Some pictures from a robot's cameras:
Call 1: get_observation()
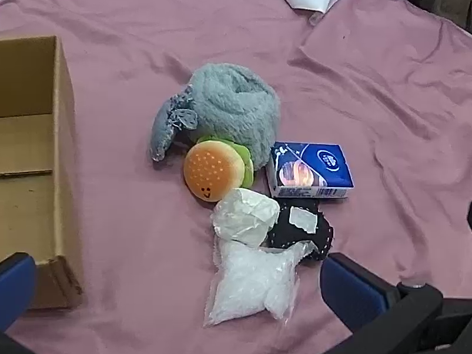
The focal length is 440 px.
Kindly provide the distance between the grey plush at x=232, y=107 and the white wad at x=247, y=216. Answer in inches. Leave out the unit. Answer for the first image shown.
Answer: 3.4
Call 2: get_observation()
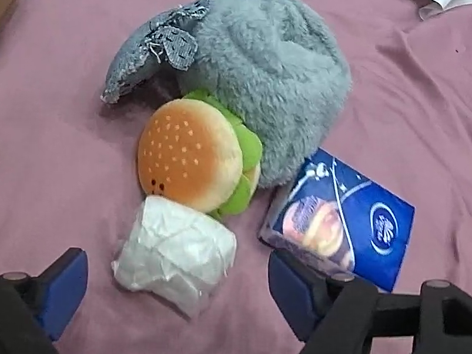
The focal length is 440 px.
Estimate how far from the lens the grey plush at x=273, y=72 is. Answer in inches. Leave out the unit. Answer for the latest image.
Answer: 6.7
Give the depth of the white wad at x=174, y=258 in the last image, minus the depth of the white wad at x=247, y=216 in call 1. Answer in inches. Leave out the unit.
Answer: -6.2
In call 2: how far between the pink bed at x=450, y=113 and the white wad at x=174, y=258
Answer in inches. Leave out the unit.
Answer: 9.7
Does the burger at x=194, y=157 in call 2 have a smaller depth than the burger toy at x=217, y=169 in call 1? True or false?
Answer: True.
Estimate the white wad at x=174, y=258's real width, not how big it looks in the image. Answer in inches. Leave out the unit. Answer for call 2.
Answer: 1.5
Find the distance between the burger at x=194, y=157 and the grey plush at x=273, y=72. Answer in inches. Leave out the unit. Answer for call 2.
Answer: 1.8
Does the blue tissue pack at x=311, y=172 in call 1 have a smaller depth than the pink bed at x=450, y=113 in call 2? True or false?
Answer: False.
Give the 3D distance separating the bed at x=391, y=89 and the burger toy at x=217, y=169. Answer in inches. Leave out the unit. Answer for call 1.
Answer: 10.6
